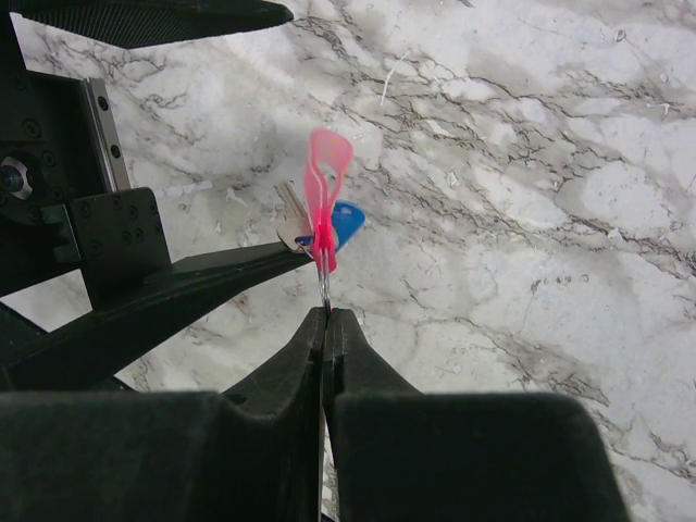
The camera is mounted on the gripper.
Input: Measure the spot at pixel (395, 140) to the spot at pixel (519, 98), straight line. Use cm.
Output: roughly 9.0 cm
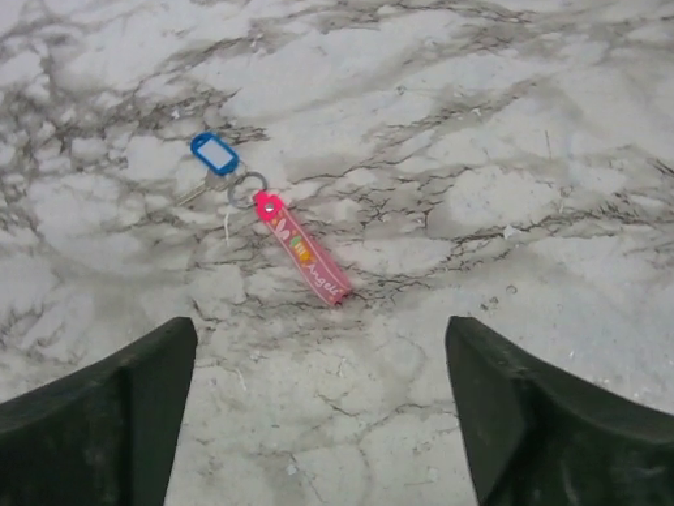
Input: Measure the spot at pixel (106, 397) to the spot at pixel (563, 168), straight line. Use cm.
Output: roughly 30.2 cm
